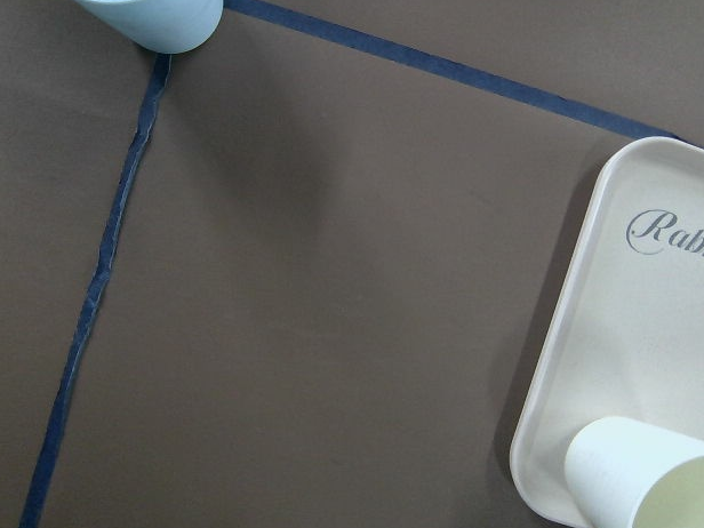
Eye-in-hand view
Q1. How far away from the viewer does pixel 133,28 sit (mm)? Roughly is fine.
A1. 234 mm.

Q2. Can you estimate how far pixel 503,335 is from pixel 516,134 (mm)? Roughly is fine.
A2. 113 mm.

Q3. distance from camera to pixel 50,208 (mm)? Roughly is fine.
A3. 285 mm.

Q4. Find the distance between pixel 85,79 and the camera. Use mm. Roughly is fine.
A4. 285 mm.

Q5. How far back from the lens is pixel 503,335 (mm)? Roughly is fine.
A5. 300 mm.

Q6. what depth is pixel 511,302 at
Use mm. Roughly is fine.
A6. 300 mm.

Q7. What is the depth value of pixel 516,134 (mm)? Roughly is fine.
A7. 298 mm.

